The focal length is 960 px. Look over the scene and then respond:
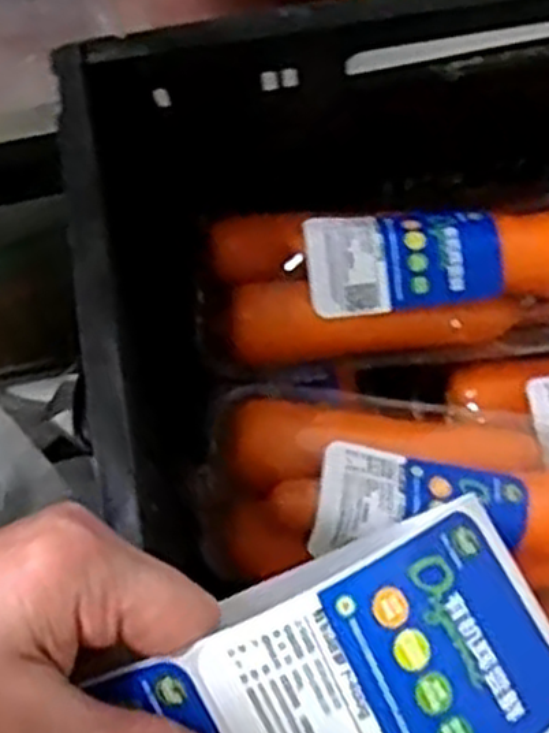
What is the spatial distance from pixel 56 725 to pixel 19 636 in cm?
2.4

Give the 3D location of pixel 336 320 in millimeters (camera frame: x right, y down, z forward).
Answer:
(32, -25, 508)

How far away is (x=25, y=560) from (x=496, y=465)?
0.288m

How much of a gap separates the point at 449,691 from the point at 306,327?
0.259 m

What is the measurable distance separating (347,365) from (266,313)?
5.3cm

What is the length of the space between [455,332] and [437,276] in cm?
3.4

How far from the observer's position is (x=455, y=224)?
500 millimetres

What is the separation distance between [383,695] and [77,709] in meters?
0.081

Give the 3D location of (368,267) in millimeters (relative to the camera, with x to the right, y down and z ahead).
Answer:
(48, -52, 500)

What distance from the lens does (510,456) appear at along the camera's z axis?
498 mm

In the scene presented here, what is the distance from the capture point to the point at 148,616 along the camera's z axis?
27.2 centimetres

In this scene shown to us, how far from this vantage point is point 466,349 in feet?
1.715

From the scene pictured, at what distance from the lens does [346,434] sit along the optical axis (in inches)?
18.84

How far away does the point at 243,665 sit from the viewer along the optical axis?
0.275m

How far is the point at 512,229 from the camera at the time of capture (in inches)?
19.84

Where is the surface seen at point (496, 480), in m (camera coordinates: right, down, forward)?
(0.105, 0.052, 0.476)

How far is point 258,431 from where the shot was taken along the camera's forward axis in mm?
470

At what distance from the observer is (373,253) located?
1.643 feet
